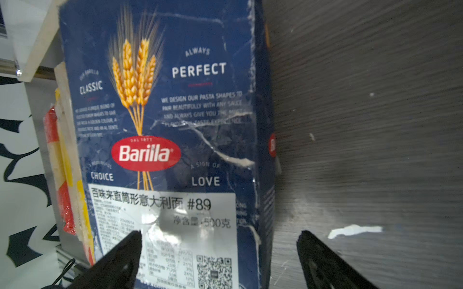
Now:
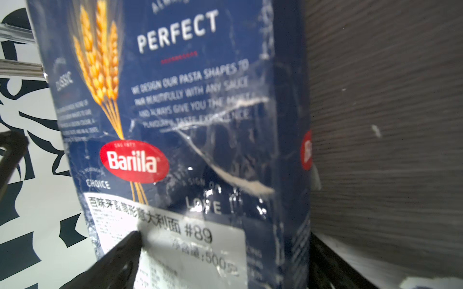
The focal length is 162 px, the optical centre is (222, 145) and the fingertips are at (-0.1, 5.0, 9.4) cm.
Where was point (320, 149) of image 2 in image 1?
[281, 149]
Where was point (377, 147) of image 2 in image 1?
[313, 147]
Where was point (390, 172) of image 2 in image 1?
[320, 162]
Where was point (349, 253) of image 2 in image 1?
[298, 221]
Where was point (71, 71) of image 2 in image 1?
[104, 80]
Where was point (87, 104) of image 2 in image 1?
[113, 106]
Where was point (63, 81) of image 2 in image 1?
[91, 87]
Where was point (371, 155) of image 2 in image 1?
[309, 152]
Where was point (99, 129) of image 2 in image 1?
[119, 127]
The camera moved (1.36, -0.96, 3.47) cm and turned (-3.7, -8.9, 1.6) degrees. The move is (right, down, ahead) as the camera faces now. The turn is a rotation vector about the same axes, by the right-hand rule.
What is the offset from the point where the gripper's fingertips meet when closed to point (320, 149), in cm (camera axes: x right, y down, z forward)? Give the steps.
In image 1: (281, 149)
Lens distortion: small
With the camera's turn undone = (281, 149) rotated by (3.7, 8.9, -1.6) degrees = (311, 136)
Parallax in y = 136 − 149 = -13 px
Pixels from centre = 136 − 145 = -9 px
Depth = (focal length × move down − pixels from centre × move ahead) / parallax = (162 × (-0.96) − (-9) × 3.47) / (-13) = (-155.52 − (-31.23)) / (-13) = -124.29 / (-13) = 9.6 cm
Right of the camera = (x − centre x) × depth / focal length = (320 − 222) × 9.6 / 162 = 5.8 cm
Down from the camera = (y − centre y) × depth / focal length = (149 − 145) × 9.6 / 162 = 0.2 cm
Offset = (right, down, depth) − fingertips = (5.8, 0.2, 9.6) − (-0.1, 5.0, 9.4) = (5.9, -4.8, 0.2) cm
Is that point where the fingertips would close? no
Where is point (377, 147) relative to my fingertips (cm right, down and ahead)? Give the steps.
In image 1: (313, 147)
Lens distortion: small
With the camera's turn undone = (313, 147) rotated by (3.7, 8.9, -1.6) degrees = (350, 133)
Parallax in x = 350 − 377 = -27 px
Pixels from centre = 350 − 222 = 128 px
Depth = (focal length × move right − pixels from centre × move ahead) / parallax = (162 × 1.36 − 128 × 3.47) / (-27) = (220.32 − 444.16) / (-27) = -223.84 / (-27) = 8.3 cm
Right of the camera = (x − centre x) × depth / focal length = (377 − 222) × 8.3 / 162 = 7.9 cm
Down from the camera = (y − centre y) × depth / focal length = (147 − 145) × 8.3 / 162 = 0.1 cm
Offset = (right, down, depth) − fingertips = (7.9, 0.1, 8.3) − (-0.1, 5.0, 9.4) = (8.0, -4.9, -1.1) cm
Is that point where the fingertips would close? no
